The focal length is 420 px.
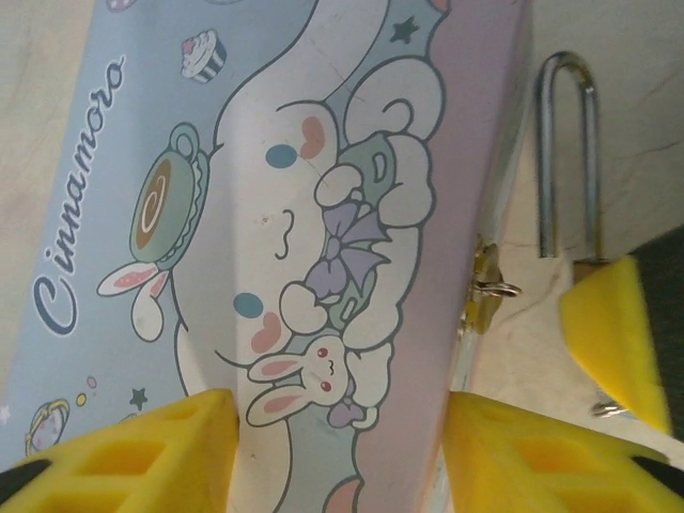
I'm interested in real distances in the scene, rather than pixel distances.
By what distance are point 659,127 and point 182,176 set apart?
0.452 feet

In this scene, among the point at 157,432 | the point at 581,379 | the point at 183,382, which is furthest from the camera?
the point at 581,379

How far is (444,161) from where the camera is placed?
0.07m

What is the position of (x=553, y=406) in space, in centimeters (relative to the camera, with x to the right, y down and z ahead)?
(6.7, 4.6, 12.9)

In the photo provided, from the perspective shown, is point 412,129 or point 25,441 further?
point 25,441

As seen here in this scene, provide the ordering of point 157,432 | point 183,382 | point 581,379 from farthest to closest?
point 581,379
point 183,382
point 157,432

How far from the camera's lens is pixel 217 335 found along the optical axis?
0.299 ft

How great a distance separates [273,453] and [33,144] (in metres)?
0.28

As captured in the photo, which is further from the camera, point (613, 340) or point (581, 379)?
point (581, 379)

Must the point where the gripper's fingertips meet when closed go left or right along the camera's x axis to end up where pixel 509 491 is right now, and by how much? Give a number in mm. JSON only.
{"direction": "right", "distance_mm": 24}

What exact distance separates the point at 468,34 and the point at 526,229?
8.0 centimetres

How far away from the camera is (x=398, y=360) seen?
76 mm

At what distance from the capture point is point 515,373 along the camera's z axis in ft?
0.44

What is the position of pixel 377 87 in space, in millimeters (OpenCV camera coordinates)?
(8, -33, 80)

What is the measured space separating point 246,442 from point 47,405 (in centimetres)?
6.5

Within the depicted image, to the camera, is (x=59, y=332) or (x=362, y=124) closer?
(x=362, y=124)

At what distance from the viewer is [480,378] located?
0.455 feet

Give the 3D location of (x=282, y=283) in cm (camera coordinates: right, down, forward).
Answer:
(-1.1, 0.5, 8.6)

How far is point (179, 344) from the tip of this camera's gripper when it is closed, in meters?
0.04

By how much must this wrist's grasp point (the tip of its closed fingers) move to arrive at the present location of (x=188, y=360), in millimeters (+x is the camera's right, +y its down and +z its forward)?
(-34, -12, 1)

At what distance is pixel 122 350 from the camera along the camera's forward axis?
10.3 cm

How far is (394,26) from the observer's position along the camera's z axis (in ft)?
0.26

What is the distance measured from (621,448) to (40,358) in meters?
0.14

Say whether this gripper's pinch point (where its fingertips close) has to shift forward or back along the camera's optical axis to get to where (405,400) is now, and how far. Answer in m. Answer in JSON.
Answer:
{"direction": "back", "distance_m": 0.017}

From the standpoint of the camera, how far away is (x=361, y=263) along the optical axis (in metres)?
0.08

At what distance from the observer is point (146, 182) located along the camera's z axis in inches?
4.14
